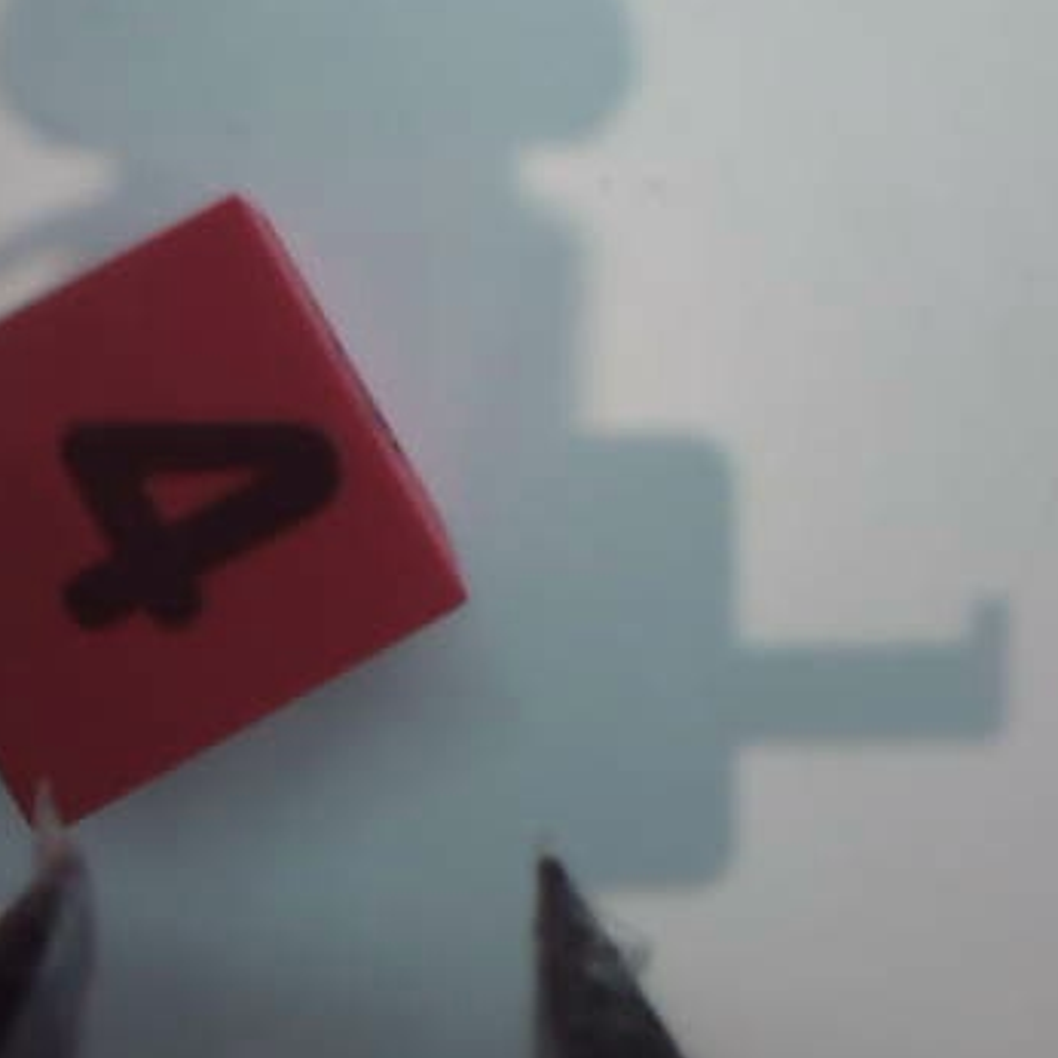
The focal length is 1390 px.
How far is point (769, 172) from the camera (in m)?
0.197
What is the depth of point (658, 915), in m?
0.200
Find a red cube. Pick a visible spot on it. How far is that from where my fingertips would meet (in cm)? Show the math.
Where the fingertips would meet: pixel (309, 891), depth ~ 9.6 cm
Red cube: pixel (139, 509), depth ~ 14.4 cm
Forward = object depth - fingertip depth = 14.4 - 9.6 = 4.8 cm
Right of the fingertips ~ -2.2 cm
Down from the fingertips ~ -2.1 cm
Total distance = sqrt(forward**2 + right**2 + down**2) = sqrt(4.8**2 + (-2.2)**2 + (-2.1)**2) = 5.7 cm
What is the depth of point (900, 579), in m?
0.200
